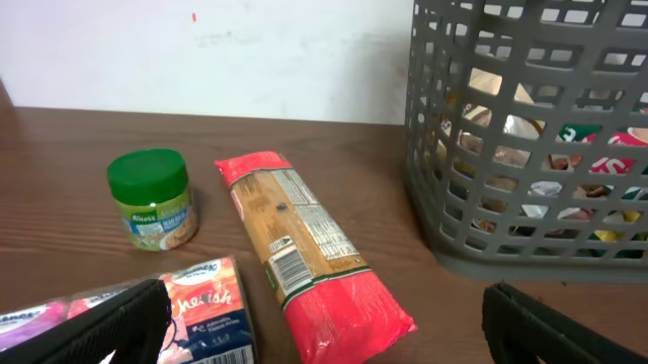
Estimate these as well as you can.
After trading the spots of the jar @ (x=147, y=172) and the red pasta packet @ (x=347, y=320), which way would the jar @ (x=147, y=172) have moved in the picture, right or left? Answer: right
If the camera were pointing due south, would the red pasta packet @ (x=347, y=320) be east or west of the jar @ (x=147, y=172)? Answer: west
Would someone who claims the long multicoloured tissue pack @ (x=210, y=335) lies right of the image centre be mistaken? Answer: yes
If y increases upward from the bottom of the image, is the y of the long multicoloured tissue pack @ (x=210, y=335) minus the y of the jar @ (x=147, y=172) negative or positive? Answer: negative
